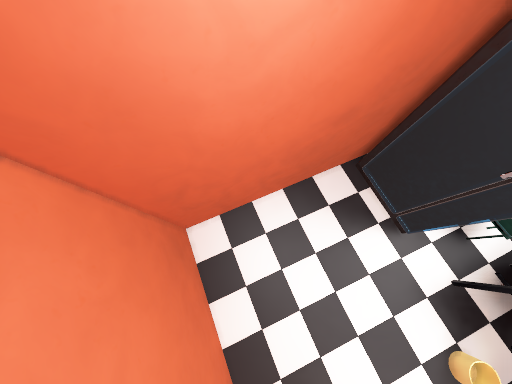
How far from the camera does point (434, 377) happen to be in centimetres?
202.8

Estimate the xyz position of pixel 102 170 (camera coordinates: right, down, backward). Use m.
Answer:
(-0.832, -0.117, -1.005)

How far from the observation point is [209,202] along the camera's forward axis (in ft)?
6.785

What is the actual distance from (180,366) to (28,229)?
1.251m

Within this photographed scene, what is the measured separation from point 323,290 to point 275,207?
47.56 inches

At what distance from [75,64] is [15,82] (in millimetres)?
175

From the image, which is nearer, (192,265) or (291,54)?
(291,54)

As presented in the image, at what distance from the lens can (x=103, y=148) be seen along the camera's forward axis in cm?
88.4

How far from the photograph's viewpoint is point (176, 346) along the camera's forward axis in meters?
1.324

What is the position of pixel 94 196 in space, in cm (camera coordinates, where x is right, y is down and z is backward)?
(-98.2, 2.7, -112.8)

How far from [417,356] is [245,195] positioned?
8.784 feet

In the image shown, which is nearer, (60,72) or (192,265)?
(60,72)

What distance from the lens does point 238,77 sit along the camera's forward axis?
84.2cm

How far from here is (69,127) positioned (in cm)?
73.5

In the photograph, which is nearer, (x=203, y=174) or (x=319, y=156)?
(x=203, y=174)

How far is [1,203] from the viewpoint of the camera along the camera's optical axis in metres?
0.666

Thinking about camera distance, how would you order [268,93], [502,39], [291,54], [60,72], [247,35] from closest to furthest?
1. [60,72]
2. [247,35]
3. [291,54]
4. [268,93]
5. [502,39]

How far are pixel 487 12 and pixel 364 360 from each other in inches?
123.85

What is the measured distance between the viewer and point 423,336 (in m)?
2.151

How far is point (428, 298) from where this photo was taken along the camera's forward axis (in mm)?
2279

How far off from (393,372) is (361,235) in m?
1.481

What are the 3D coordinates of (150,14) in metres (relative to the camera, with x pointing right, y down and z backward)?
(-0.309, -0.520, -0.543)

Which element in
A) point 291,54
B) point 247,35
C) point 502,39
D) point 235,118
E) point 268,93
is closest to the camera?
point 247,35
